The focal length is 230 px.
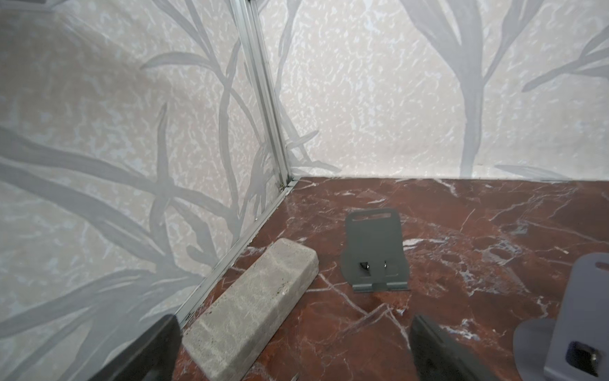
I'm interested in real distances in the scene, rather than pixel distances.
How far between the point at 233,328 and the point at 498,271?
0.292 metres

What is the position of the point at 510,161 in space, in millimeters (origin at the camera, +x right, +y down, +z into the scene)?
(361, -48, 428)

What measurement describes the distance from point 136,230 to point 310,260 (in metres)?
0.238

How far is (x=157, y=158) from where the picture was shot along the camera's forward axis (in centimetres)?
33.0

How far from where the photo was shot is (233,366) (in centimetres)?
20.5

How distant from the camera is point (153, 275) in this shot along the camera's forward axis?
12.83 inches

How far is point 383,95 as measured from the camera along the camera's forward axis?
458mm

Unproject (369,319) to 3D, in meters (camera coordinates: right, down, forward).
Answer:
(0.067, 0.126, 0.246)

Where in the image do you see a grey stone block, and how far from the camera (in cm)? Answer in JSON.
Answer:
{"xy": [251, 311], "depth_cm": 23.8}

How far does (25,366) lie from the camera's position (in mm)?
216

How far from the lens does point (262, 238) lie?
0.391 metres

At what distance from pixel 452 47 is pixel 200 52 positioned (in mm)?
412

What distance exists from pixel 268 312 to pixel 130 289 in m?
0.207

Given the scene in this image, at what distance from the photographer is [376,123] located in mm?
485

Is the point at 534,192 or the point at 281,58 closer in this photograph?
the point at 534,192

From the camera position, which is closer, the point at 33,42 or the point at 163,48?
the point at 33,42

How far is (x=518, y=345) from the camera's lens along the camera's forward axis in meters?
0.205
